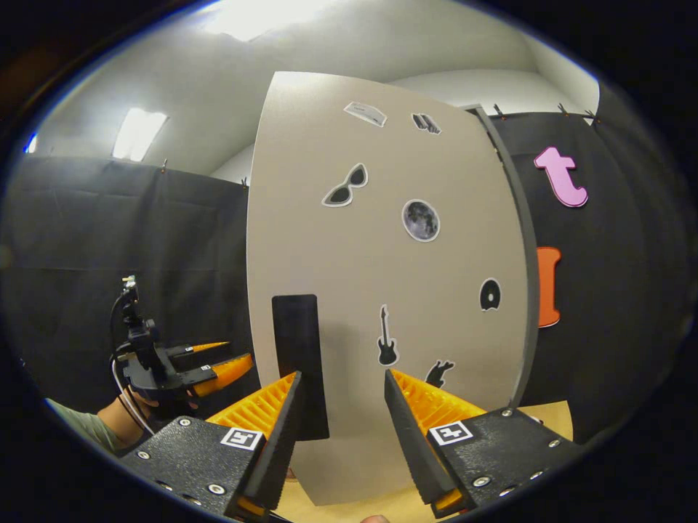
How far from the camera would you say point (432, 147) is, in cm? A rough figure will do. Close to 26cm.
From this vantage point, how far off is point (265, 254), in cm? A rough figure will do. The depth is 18cm.
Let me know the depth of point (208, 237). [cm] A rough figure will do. The depth is 90cm.
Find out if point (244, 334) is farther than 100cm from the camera no
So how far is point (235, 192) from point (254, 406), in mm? It comes to 1143mm.
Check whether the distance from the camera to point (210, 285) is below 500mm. no
